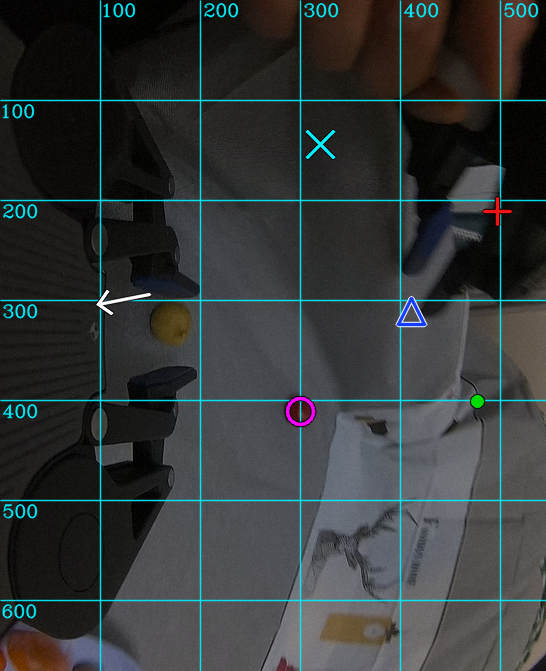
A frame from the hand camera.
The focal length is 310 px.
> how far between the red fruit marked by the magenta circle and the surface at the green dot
Around 41.6 centimeters.
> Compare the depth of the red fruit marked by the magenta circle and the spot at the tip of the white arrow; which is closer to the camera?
The spot at the tip of the white arrow.
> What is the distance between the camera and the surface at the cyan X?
Around 15.4 centimeters.
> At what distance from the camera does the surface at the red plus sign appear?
Around 9.3 centimeters.
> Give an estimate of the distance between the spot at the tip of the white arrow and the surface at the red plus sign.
Around 13.8 centimeters.
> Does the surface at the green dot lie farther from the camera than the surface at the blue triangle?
Yep.
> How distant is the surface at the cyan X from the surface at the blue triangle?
Around 16.3 centimeters.
